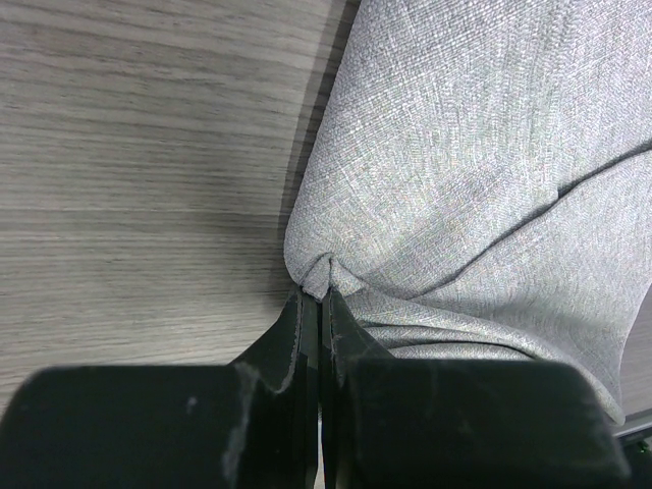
**how far apart the spot at x=504, y=127 and the spot at x=157, y=194
[millimeters] Reply in plain English.**
From the spot at x=504, y=127 to the spot at x=157, y=194 it is 112 millimeters.

**Checking: how far is the spot at x=142, y=148 from my camera right now, in millimeters? Reply in plain English.**
The spot at x=142, y=148 lies at roughly 103 millimeters from the camera.

**What's the camera's distance to the spot at x=557, y=24, in millimeters? Reply in plain English.**
The spot at x=557, y=24 has a depth from the camera of 115 millimeters.

**how far between the spot at x=142, y=148 and the spot at x=557, y=24
[millimeters] Reply in plain English.**
A string stretched from the spot at x=142, y=148 to the spot at x=557, y=24 would measure 122 millimeters.

